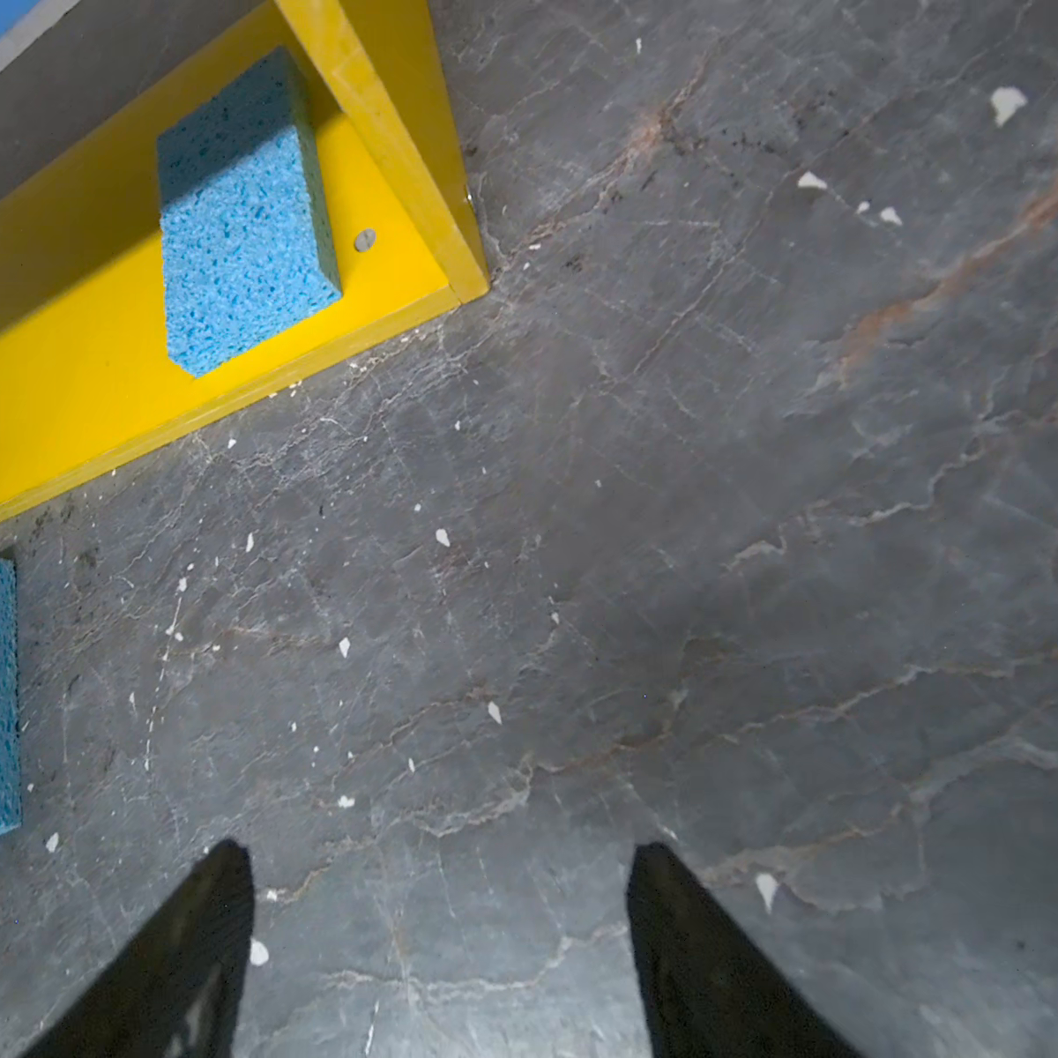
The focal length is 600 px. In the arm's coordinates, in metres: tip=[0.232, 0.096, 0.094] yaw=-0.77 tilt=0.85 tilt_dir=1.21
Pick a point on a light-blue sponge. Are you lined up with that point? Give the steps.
Light-blue sponge: pixel (246, 226)
Where the gripper would land if lowered vertically: (559, 803)
Gap right in the image ≈ -0.107 m
Gap up in the image ≈ 0.202 m
Image right, in the arm's axes = (cos(yaw), sin(yaw)) = (cos(-0.77), sin(-0.77)) = (0.718, -0.696)
Image up, in the arm's axes = (-sin(yaw), cos(yaw)) = (0.696, 0.718)
Move = gap right × image right + gap up × image up = -0.107 × (0.718, -0.696) + 0.202 × (0.696, 0.718) = (0.064, 0.220) m
New position = tip + move = (0.232, 0.096) + (0.064, 0.220) = (0.296, 0.316) m
Distance to move = √(0.064² + 0.220²) = 0.229 m
Lined up (within 0.02 m)? 0.229 ≥ 0.02, so no
